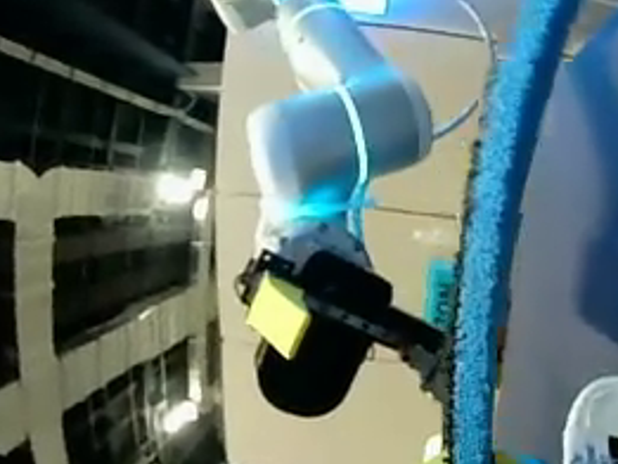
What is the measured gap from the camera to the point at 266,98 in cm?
221.5

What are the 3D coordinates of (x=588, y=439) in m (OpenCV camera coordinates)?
(0.105, 0.082, 0.161)

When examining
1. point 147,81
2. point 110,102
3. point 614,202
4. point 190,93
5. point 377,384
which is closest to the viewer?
point 614,202

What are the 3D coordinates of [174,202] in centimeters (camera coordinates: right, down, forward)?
(-199.2, -43.3, 712.3)

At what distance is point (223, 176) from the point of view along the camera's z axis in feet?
7.691

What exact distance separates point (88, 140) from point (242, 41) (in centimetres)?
403.1

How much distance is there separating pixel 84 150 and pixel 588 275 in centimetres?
581.0

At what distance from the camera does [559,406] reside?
58.4 cm

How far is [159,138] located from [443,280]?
18.912 feet

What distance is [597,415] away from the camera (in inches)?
6.59

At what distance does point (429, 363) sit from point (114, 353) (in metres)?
6.613

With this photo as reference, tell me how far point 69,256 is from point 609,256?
5852 millimetres

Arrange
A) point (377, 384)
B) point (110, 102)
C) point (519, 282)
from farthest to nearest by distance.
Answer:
point (110, 102) > point (377, 384) > point (519, 282)

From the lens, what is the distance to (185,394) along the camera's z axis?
7357 mm

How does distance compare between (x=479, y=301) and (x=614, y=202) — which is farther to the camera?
(x=614, y=202)

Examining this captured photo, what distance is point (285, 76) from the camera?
2178mm

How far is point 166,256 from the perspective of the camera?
711.7 cm

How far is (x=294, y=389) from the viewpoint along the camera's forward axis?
328mm

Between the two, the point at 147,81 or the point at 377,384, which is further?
the point at 147,81

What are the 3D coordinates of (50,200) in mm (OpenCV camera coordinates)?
(-2905, -376, 5001)

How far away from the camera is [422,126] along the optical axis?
470 millimetres

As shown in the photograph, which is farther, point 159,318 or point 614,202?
point 159,318

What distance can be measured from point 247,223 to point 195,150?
16.166ft
